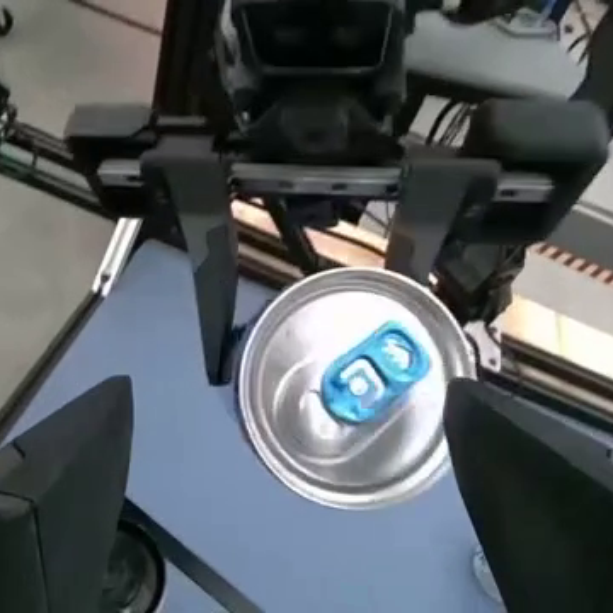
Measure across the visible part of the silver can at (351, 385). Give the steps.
Real span ~ 5.2 cm
Edge pixels: (318, 501), (384, 272)
Span in the image = sqrt((384 - 318)**2 + (501 - 272)**2) = 238 px
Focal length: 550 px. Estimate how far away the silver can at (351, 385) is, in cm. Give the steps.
Distance = focal length * real span / span in the image = 550 * 5.2 / 238 = 12.0 cm
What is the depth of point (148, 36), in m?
2.87
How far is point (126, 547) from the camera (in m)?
0.26
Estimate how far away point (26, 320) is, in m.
1.54
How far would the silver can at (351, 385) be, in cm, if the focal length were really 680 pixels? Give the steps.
Distance = focal length * real span / span in the image = 680 * 5.2 / 238 = 14.9 cm
